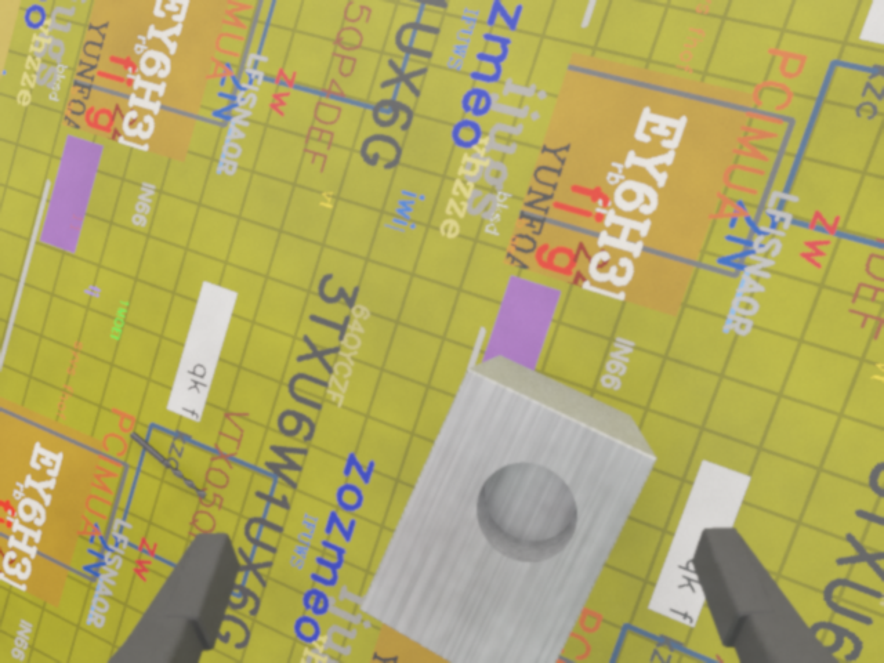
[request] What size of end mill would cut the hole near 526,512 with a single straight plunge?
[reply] 28 mm
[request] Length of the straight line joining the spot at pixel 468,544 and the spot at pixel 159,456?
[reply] 177 mm
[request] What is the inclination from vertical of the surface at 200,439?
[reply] 90°
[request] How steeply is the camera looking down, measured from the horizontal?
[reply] 78°
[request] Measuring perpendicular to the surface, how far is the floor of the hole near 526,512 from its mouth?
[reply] 17 mm
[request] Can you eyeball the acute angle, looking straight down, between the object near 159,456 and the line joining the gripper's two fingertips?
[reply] 37°
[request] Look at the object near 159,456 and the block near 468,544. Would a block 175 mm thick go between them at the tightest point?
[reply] nope
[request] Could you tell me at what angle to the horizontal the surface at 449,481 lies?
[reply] 0°
